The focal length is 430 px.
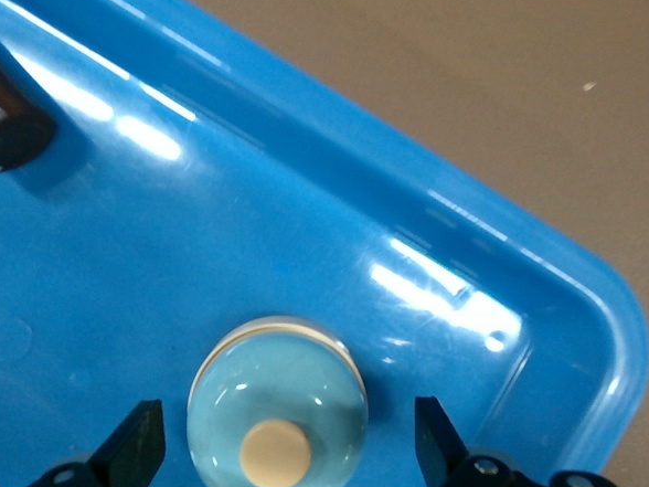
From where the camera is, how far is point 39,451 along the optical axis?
0.511 ft

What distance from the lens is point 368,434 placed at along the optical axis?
6.42 inches

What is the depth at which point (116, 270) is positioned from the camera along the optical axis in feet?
0.520

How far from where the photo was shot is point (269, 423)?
122 millimetres

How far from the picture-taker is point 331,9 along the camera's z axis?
16.7 cm

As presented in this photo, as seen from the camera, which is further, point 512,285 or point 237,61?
point 512,285

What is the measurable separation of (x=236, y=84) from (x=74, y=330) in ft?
0.357

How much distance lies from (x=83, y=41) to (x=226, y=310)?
4.49 inches

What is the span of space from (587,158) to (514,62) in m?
0.048

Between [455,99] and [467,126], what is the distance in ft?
0.038

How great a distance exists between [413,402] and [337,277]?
0.186 feet

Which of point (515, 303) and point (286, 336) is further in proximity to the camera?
point (515, 303)

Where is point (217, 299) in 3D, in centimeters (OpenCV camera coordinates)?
(-4.0, 2.1, 16.1)

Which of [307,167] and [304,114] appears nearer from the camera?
[304,114]

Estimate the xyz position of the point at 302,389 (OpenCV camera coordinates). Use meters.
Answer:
(-0.007, 0.044, 0.129)

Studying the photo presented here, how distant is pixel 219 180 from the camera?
0.529 ft

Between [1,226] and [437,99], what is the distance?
173 mm

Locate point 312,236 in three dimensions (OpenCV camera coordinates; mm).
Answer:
(-5, -2, 163)

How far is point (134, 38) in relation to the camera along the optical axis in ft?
0.460

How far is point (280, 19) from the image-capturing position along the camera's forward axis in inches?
6.54

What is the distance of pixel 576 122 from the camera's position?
0.567ft
